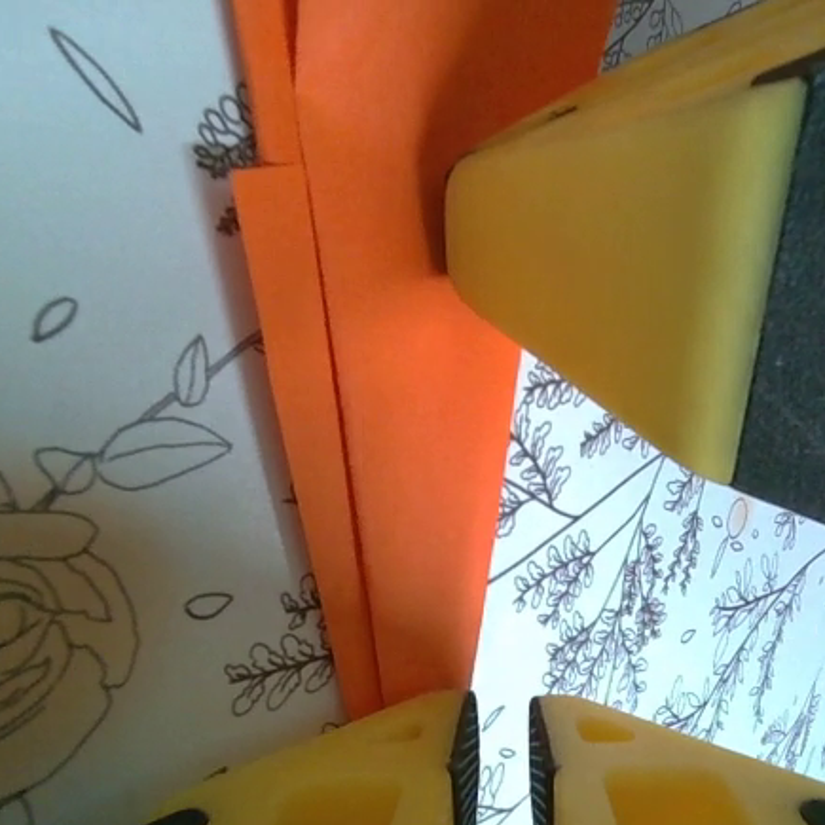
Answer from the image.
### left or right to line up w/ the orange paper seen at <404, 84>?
left

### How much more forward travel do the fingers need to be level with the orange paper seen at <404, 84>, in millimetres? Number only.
17

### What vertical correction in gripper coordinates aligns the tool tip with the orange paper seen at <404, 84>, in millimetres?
up: 73

